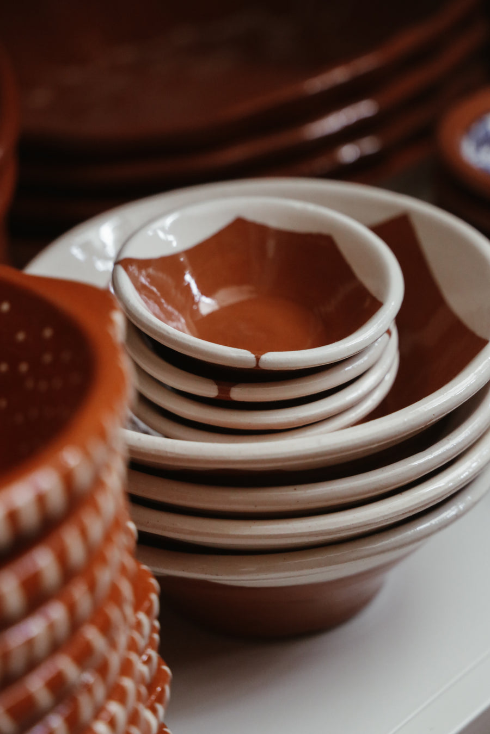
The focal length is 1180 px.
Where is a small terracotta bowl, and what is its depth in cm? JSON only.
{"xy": [260, 284], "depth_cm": 51.0}
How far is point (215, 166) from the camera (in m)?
0.749
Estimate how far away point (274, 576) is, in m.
0.422
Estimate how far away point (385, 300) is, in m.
0.459
